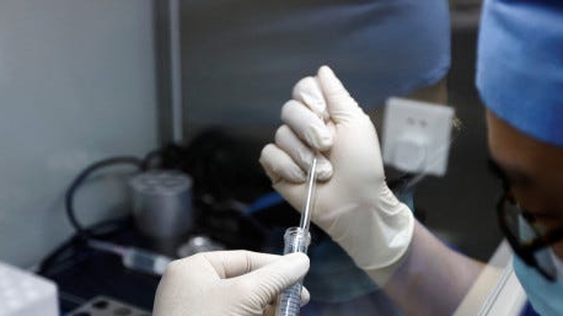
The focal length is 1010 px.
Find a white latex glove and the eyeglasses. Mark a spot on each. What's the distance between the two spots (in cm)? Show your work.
White latex glove: pixel (339, 175), depth ~ 86.9 cm
Eyeglasses: pixel (537, 235), depth ~ 71.5 cm
Difference across the image ~ 15.0 cm
Depth difference = 86.9 - 71.5 = 15.4 cm
Distance = sqrt(difference across the image**2 + depth difference**2) = sqrt(15.0**2 + 15.4**2) = 21.5 cm
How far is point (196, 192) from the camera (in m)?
1.281
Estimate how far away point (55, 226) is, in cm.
119.0
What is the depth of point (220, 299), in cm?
74.0
